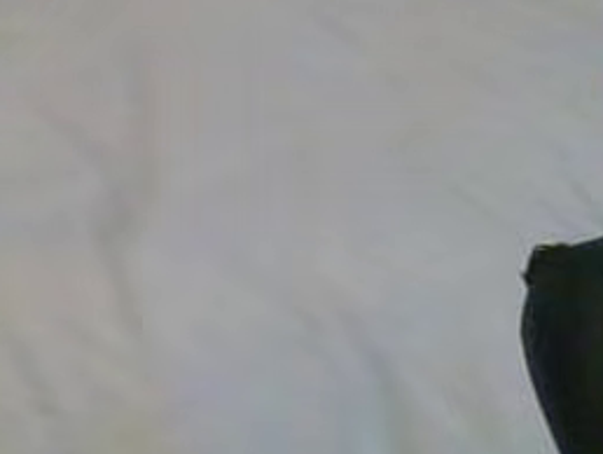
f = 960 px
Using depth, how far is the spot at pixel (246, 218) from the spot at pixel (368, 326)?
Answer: 7.5 centimeters
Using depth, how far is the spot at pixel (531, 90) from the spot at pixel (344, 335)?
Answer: 21.7 centimeters
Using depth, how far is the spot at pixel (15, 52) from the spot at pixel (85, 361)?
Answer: 22.4 centimeters
